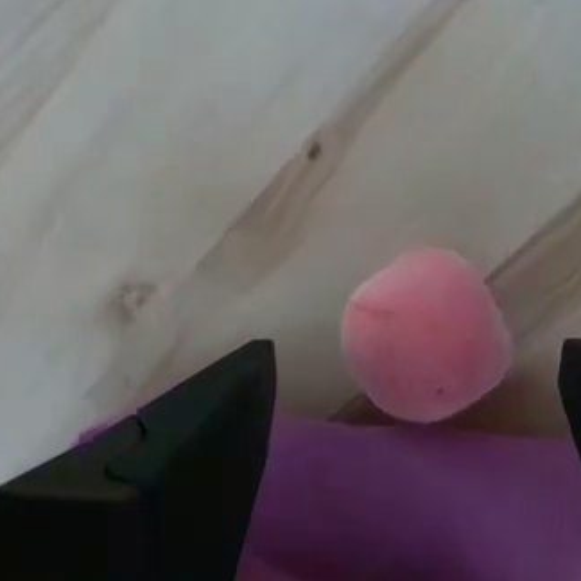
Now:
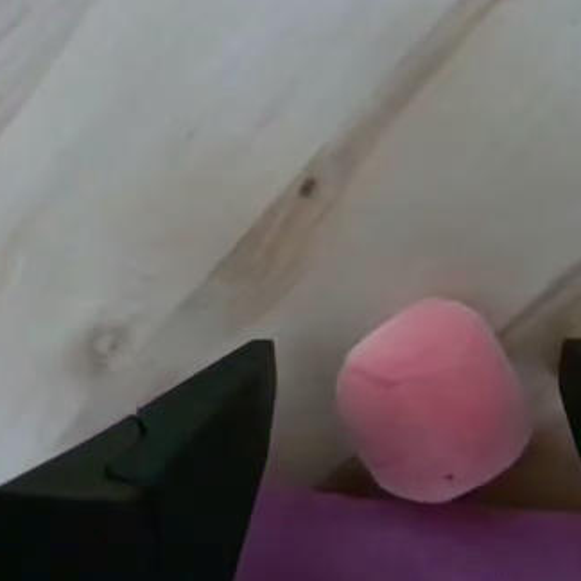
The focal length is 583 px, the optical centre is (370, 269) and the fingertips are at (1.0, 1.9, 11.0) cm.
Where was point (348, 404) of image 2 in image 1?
[351, 338]
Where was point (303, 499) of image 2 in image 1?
[313, 430]
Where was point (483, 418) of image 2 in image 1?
[469, 345]
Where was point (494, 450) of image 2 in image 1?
[479, 377]
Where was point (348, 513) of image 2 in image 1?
[354, 443]
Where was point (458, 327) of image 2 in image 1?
[449, 272]
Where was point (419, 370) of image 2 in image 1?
[415, 311]
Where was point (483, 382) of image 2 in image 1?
[472, 321]
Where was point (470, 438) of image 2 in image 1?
[459, 368]
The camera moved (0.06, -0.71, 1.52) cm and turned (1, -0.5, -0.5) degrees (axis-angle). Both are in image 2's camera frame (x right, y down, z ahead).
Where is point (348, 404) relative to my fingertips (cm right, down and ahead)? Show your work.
Same point in image 1: (351, 338)
Lens distortion: small
Corrected for the turn = (351, 338) rotated by (-1, 0.5, 0.5) degrees = (355, 348)
Shift in y = 348 − 404 = -56 px
Pixels from centre = 348 − 269 = 79 px
Depth = (focal length × move down − pixels from centre × move ahead) / shift = (583 × (-0.71) − 79 × 1.52) / (-56) = (-413.93 − 120.08) / (-56) = -534.01 / (-56) = 9.5 cm
Right of the camera = (x − centre x) × depth / focal length = (348 − 370) × 9.5 / 583 = -0.4 cm
Down from the camera = (y − centre y) × depth / focal length = (404 − 269) × 9.5 / 583 = 2.2 cm
Offset = (right, down, depth) − fingertips = (-0.4, 2.2, 9.5) − (1.0, 1.9, 11.0) = (-1.4, 0.3, -1.5) cm
Would the fingertips close on that exact spot? yes
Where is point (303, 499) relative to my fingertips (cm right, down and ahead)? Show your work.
Same point in image 1: (313, 430)
Lens distortion: small
Corrected for the turn = (313, 430) rotated by (-1, 0.5, 0.5) degrees = (316, 440)
Shift in y = 440 − 499 = -59 px
Pixels from centre = 440 − 269 = 171 px
Depth = (focal length × move down − pixels from centre × move ahead) / shift = (583 × (-0.71) − 171 × 1.52) / (-59) = (-413.93 − 259.92) / (-59) = -673.85 / (-59) = 11.4 cm
Right of the camera = (x − centre x) × depth / focal length = (303 − 370) × 11.4 / 583 = -1.3 cm
Down from the camera = (y − centre y) × depth / focal length = (499 − 269) × 11.4 / 583 = 4.5 cm
Offset = (right, down, depth) − fingertips = (-1.3, 4.5, 11.4) − (1.0, 1.9, 11.0) = (-2.3, 2.6, 0.4) cm
Would the fingertips close on that exact spot? no
